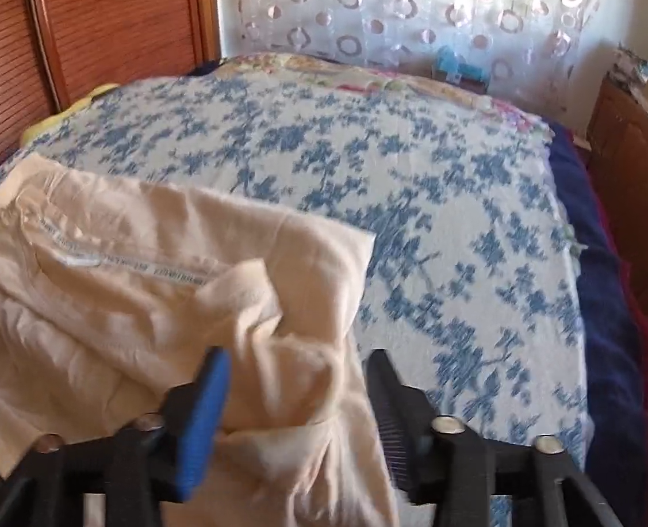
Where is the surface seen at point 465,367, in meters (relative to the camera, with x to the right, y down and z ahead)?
(0.082, 0.059, 0.188)

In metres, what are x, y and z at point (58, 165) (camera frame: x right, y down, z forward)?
(-0.280, -0.106, 0.291)

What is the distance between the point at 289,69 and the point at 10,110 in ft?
3.433

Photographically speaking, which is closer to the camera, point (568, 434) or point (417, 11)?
point (568, 434)

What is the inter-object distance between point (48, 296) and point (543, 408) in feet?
1.080

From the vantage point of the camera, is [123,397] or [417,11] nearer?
[123,397]

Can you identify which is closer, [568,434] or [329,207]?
[568,434]

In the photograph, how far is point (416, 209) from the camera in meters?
0.283

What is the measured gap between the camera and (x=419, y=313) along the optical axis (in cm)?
21.3

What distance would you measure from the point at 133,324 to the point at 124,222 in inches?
3.83

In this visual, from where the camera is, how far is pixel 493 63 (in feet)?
5.317

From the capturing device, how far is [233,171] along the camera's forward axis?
1.002ft

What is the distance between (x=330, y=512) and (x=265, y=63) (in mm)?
1531

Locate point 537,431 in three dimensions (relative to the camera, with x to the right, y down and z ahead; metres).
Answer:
(0.123, 0.094, 0.158)

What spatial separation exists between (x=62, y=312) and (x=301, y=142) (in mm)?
269

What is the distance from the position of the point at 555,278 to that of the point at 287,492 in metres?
0.241

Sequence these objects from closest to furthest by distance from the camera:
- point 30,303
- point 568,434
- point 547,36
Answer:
point 568,434, point 30,303, point 547,36

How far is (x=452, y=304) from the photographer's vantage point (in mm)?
218

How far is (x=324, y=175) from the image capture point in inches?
12.07

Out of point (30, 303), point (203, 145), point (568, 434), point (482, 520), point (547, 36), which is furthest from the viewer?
point (547, 36)

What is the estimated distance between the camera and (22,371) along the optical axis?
16.5 centimetres

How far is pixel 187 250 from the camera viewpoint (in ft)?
0.712

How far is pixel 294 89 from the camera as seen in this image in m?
0.455
